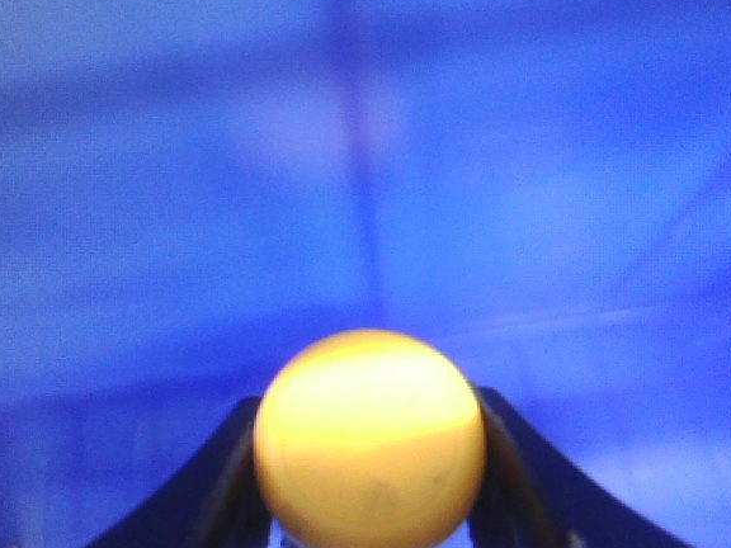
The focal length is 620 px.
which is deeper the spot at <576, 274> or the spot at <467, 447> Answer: the spot at <576, 274>
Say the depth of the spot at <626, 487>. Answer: roughly 17.2 cm
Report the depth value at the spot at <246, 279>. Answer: roughly 13.6 cm
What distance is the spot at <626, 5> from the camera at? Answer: roughly 7.9 cm
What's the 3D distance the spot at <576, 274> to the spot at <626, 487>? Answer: roughly 6.1 cm
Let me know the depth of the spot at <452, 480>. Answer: roughly 9.9 cm
